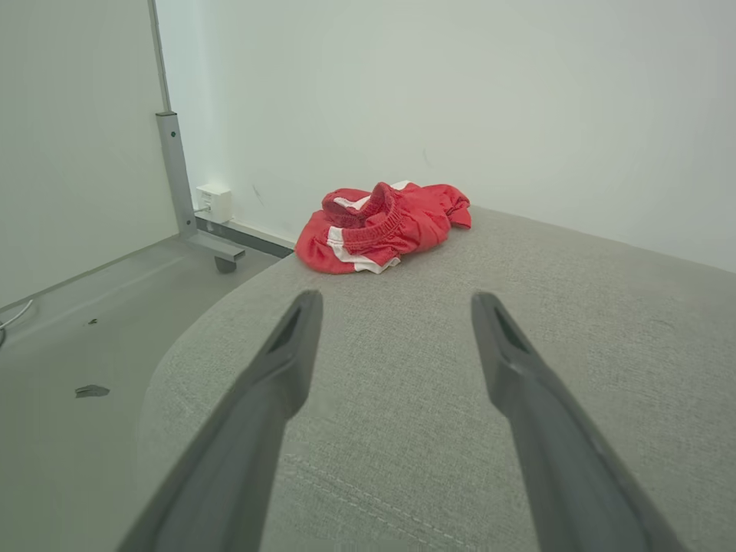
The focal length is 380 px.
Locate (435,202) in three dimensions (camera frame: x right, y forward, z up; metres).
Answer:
(0.083, 0.470, 0.093)

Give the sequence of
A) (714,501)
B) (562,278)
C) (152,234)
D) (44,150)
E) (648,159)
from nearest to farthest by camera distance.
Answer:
(714,501) → (562,278) → (648,159) → (44,150) → (152,234)

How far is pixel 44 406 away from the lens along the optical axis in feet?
2.050

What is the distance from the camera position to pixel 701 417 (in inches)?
9.72

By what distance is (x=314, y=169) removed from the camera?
2.963 feet

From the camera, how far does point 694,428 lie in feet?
0.793

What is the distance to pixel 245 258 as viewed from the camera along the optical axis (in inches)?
42.49

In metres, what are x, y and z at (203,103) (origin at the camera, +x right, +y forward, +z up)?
(-0.425, 0.959, 0.444)

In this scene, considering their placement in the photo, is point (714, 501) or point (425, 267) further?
point (425, 267)

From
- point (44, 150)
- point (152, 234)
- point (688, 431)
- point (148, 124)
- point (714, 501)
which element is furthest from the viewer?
point (152, 234)

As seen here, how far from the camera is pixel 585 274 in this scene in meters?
0.391

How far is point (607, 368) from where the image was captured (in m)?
0.281

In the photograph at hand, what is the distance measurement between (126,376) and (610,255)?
0.802 metres

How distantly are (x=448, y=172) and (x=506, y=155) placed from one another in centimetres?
11.8

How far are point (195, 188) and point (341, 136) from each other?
50.0 centimetres

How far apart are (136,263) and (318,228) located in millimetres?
865

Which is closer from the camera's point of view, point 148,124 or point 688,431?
point 688,431

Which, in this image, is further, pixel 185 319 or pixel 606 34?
pixel 185 319

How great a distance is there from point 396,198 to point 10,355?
0.816m

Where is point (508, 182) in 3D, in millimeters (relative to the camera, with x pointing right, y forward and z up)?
(270, 714, 181)

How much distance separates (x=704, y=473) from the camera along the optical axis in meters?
0.221

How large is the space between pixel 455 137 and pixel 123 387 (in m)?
0.765

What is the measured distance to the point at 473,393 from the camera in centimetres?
27.0
